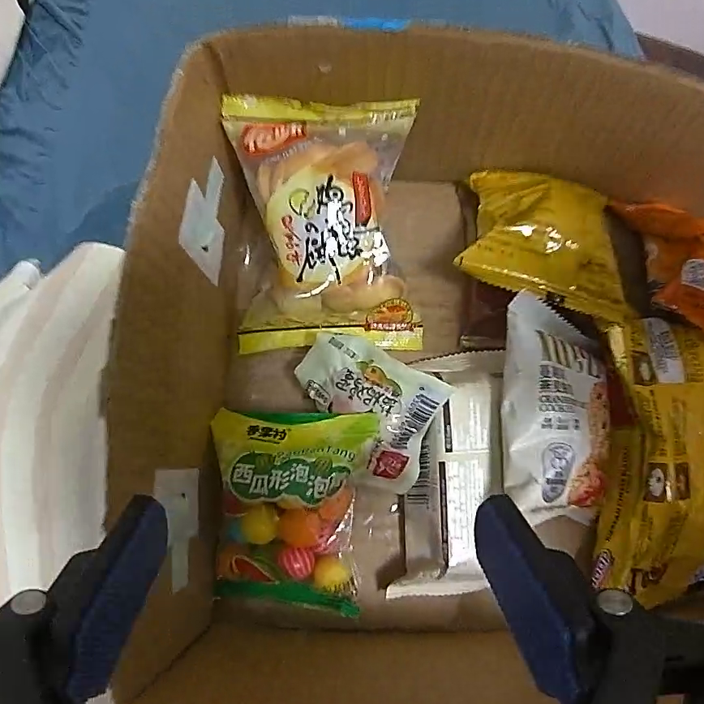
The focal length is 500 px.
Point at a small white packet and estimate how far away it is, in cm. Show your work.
Position in the image: (371, 403)
Opposite edges: (295, 375), (422, 442)
Apparent size = √((422 - 295)² + (442 - 375)²) = 144 px
Real size ≈ 6.2 cm
Depth = focal length × real size / apparent size = 500 × 6.2 / 144 = 21.5 cm
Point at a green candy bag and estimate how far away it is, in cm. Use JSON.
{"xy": [285, 512], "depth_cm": 19.3}
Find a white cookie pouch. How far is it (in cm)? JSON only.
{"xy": [554, 416], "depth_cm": 18.2}
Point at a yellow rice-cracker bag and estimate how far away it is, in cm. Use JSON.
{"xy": [328, 221], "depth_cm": 20.4}
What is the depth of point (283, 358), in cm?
23.2
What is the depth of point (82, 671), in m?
0.063
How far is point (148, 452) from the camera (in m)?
0.156
